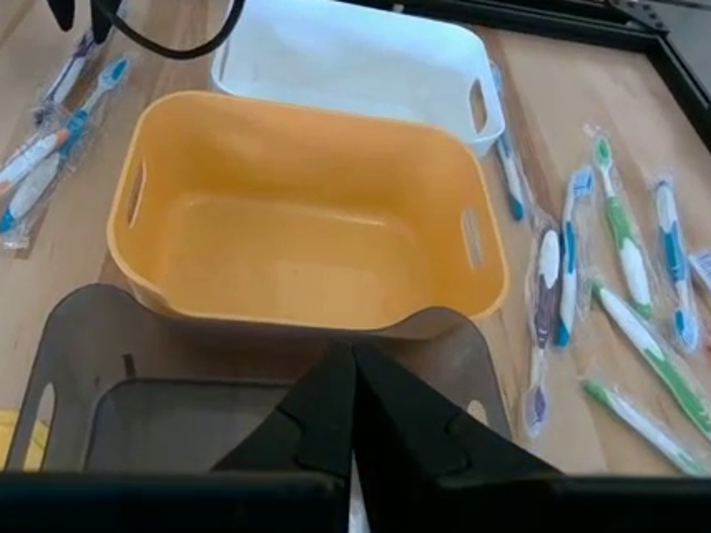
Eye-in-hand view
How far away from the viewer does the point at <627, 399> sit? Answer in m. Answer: Roughly 0.356 m
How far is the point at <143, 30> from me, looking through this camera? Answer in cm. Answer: Roughly 47.0 cm
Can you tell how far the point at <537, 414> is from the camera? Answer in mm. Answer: Roughly 333 mm
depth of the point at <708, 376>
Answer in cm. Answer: Roughly 38.8 cm
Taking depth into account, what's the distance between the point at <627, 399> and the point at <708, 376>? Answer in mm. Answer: Roughly 75 mm
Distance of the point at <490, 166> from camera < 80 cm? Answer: Yep
